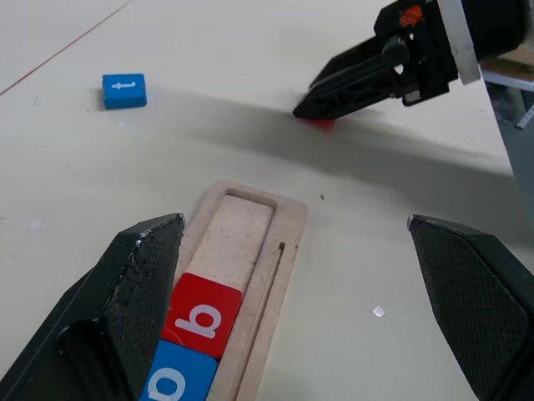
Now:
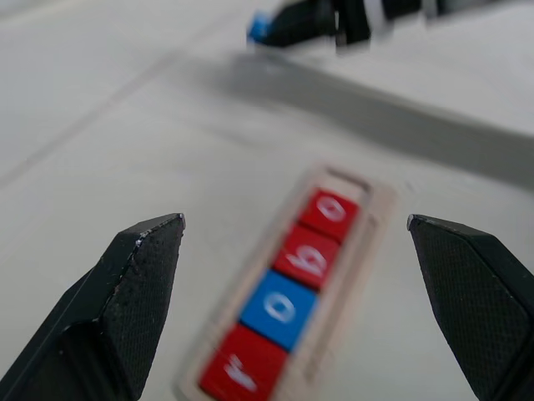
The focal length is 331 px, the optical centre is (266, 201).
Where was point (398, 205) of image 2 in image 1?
[310, 222]
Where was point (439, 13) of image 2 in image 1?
moved
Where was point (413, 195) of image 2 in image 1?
[325, 207]
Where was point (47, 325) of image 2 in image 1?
on the gripper
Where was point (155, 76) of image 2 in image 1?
[9, 96]
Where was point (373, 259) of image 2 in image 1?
[285, 295]
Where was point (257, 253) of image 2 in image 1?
hidden
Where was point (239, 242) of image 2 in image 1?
hidden
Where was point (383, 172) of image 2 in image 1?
[291, 185]
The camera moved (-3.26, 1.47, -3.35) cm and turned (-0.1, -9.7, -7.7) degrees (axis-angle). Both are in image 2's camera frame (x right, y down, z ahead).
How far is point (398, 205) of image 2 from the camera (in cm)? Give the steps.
Match in image 1: (310, 222)
Lens distortion: small
Corrected for the turn = (310, 222) rotated by (0.1, 9.7, 7.7) degrees = (365, 232)
Parallax in x = 365 - 398 = -33 px
Pixels from centre = 365 - 266 = 99 px
Depth = (focal length · move right - pixels from centre · move ahead) / parallax = (331 · (-3.26) - 99 · (-3.35)) / (-33) = (-1079.06 - (-331.65)) / (-33) = -747.41 / (-33) = 22.6 cm
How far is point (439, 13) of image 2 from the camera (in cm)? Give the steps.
Match in image 1: it moved, so can't triangulate
Estimated depth ≈ 22.3 cm
